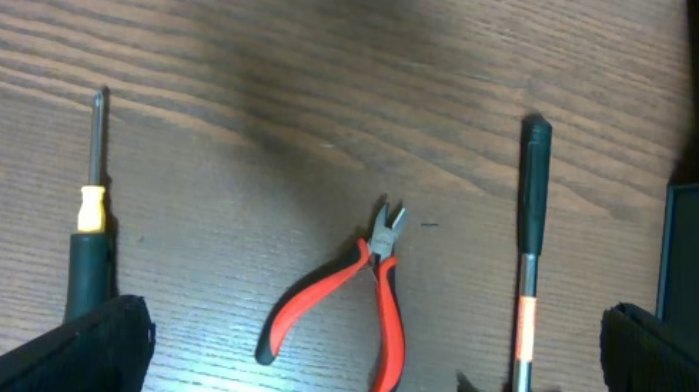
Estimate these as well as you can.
Prompt: Pushing it toward the image centre, which direction does the screwdriver at <92, 241> go: right or left?
Response: right

Prompt: Does the left half of the photo contain less or more of the screwdriver at <92, 241> than the right half?
Response: more

